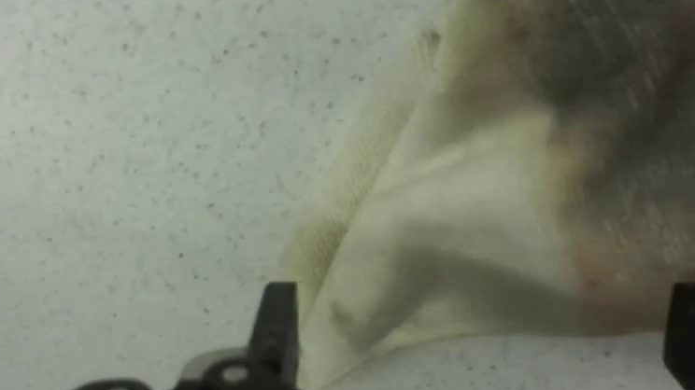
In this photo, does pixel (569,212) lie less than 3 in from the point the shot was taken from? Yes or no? No.
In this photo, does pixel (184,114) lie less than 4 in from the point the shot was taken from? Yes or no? No.
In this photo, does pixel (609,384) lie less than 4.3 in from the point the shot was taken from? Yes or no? No.
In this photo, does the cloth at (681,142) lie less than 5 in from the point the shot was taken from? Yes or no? No.
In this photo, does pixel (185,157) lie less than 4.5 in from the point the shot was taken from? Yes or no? No.
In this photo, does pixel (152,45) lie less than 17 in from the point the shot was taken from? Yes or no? Yes.
